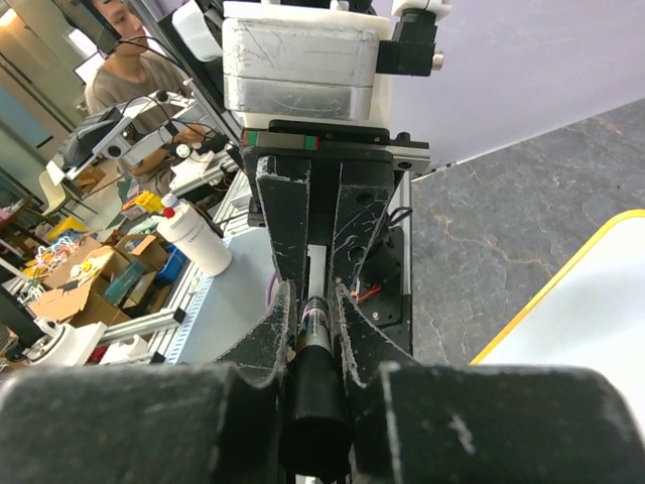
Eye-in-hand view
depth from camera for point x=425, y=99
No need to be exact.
29 inches.
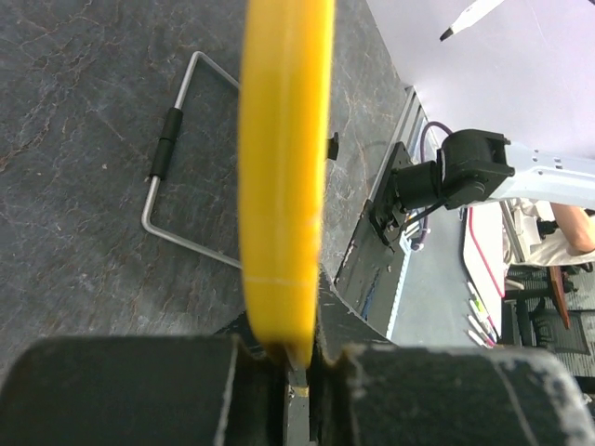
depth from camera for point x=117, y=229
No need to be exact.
8 inches.
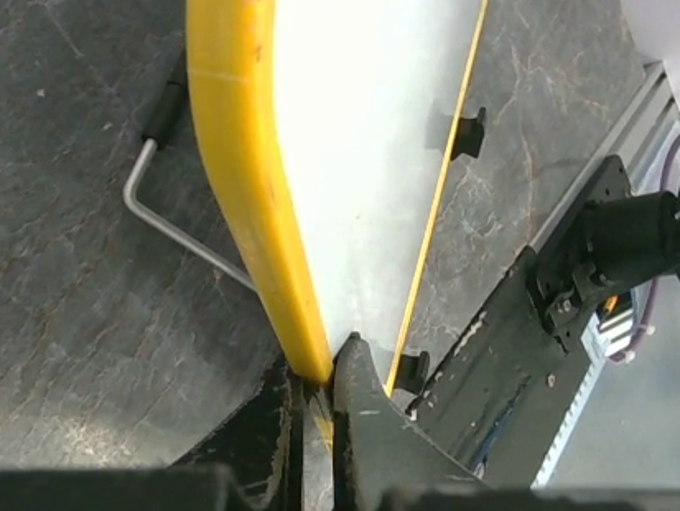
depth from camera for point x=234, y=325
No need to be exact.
11 inches.
